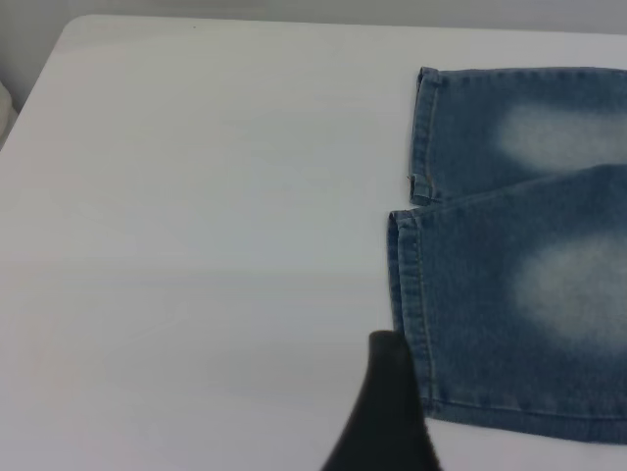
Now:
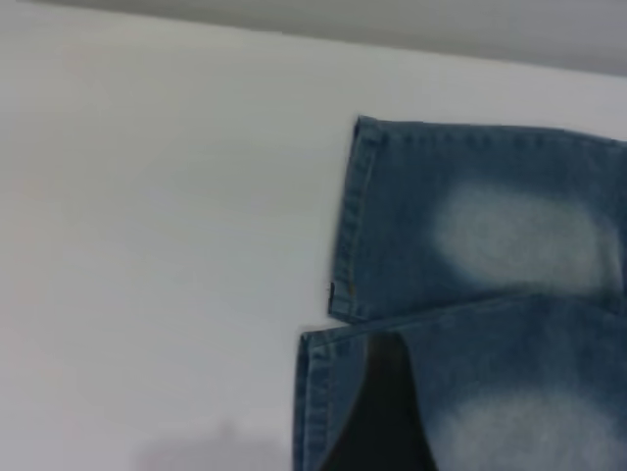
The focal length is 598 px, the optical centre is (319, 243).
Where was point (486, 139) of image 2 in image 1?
[533, 76]
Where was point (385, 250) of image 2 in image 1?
[456, 154]
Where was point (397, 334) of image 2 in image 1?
[474, 206]
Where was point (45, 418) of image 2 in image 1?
[181, 274]
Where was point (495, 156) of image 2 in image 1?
[543, 86]
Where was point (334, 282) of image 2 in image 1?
[414, 175]
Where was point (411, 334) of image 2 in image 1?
[488, 205]
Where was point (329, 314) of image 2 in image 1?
[411, 200]
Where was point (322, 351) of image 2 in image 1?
[410, 222]
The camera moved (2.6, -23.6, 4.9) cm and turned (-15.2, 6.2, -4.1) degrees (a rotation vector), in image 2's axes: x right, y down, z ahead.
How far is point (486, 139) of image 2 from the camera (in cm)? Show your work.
In image 1: (533, 76)
Lens distortion: small
With the camera's turn undone = (533, 76) rotated by (15.2, -6.2, 4.1) degrees = (500, -88)
Shift in y = -88 − 139 = -227 px
Pixels from centre = -88 − 243 = -331 px
Depth = (focal length × move down − pixels from centre × move ahead) / shift = (598 × (-23.6) − (-331) × 4.9) / (-227) = (-14112.8 − (-1621.9)) / (-227) = -12490.9 / (-227) = 55.0 cm
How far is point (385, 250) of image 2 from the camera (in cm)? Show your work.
In image 1: (456, 154)
Lens distortion: small
With the camera's turn undone = (456, 154) rotated by (15.2, -6.2, 4.1) degrees = (409, -7)
Shift in y = -7 − 250 = -257 px
Pixels from centre = -7 − 243 = -250 px
Depth = (focal length × move down − pixels from centre × move ahead) / shift = (598 × (-23.6) − (-250) × 4.9) / (-257) = (-14112.8 − (-1225)) / (-257) = -12887.8 / (-257) = 50.1 cm
